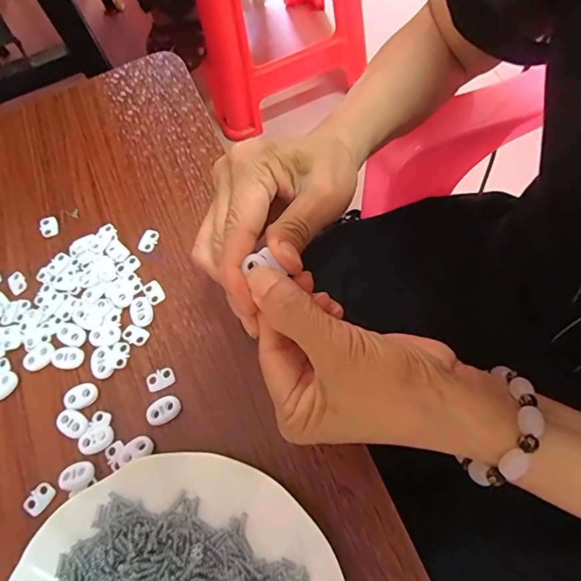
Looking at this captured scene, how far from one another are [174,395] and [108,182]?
20.0 cm

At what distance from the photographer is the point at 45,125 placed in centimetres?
41.2

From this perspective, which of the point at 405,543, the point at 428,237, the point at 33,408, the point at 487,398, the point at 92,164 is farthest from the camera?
the point at 428,237

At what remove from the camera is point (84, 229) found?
0.36 m

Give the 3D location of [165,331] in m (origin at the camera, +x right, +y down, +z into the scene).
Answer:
(-0.090, 0.029, 0.316)

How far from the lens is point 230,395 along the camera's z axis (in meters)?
0.29

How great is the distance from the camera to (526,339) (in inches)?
13.16

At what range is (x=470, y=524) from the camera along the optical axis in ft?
1.26

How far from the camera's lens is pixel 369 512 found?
25.5 cm

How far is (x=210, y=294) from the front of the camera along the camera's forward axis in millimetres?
322

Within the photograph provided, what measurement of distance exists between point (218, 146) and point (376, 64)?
0.15 meters

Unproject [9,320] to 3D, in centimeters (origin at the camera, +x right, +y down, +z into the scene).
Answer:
(-21.1, 2.2, 33.1)

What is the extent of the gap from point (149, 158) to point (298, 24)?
107.2 cm

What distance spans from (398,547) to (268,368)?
5.12 inches

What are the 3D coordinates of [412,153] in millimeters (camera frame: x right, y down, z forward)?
(109, -122, 392)

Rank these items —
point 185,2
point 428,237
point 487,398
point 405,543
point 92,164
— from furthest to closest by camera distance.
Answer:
point 185,2
point 428,237
point 92,164
point 405,543
point 487,398

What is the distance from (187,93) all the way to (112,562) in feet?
1.24

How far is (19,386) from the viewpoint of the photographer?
1.024ft

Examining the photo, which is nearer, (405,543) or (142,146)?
(405,543)

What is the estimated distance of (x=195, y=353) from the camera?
307mm

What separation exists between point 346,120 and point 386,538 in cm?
25.7

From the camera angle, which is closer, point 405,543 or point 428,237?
point 405,543

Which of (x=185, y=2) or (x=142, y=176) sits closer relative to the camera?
(x=142, y=176)
